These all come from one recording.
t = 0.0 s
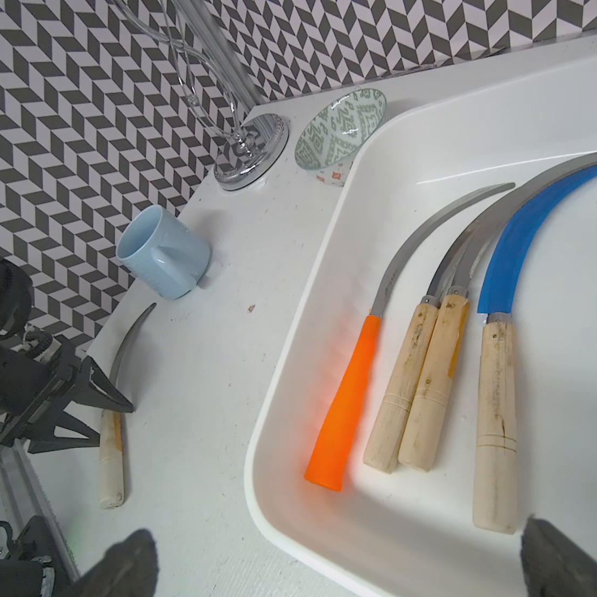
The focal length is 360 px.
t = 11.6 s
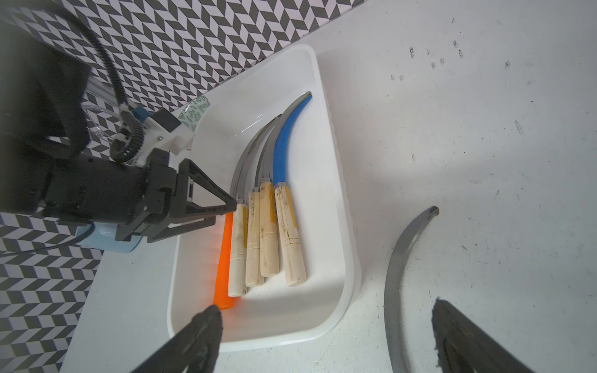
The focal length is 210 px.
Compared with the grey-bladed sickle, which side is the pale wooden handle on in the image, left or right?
left
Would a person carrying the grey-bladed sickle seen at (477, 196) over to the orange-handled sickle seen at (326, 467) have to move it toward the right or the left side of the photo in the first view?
left
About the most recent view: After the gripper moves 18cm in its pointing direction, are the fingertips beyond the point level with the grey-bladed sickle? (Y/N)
Y
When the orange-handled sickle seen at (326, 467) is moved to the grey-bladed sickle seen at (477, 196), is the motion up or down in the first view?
up
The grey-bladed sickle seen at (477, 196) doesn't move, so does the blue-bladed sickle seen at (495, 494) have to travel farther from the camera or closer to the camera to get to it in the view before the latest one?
farther
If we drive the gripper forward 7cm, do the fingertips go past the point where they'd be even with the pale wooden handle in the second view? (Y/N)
N
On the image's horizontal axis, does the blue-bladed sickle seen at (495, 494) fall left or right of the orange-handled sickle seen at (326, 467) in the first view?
right
